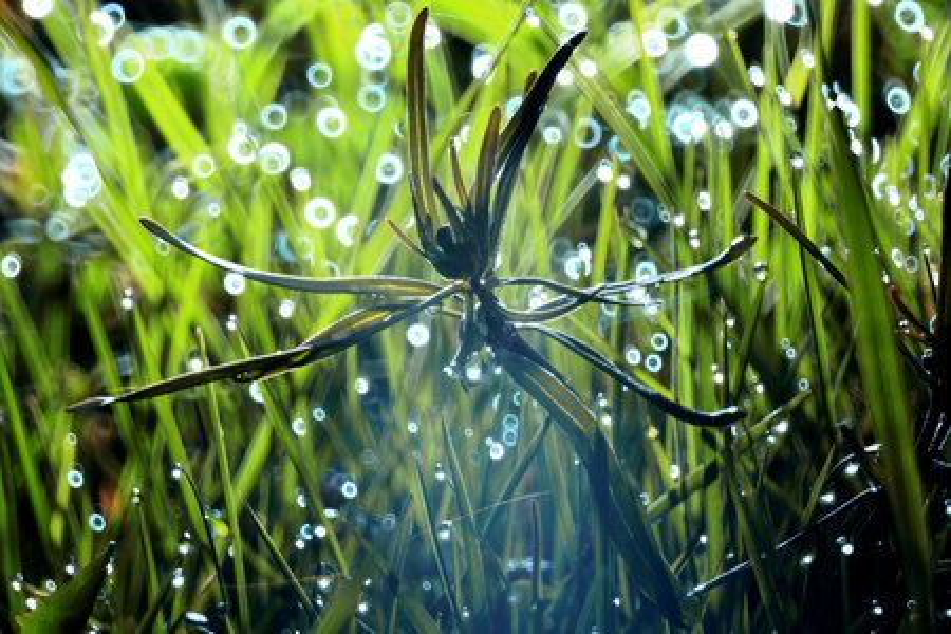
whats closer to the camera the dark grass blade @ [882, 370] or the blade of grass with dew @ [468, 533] the dark grass blade
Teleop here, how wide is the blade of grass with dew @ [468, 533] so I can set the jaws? 0.002 metres
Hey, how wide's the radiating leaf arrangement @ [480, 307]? 0.082 metres
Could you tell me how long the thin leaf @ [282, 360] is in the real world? 0.050 metres
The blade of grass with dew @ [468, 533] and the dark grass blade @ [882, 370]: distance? 0.057 metres
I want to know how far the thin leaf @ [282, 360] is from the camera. 0.139 metres
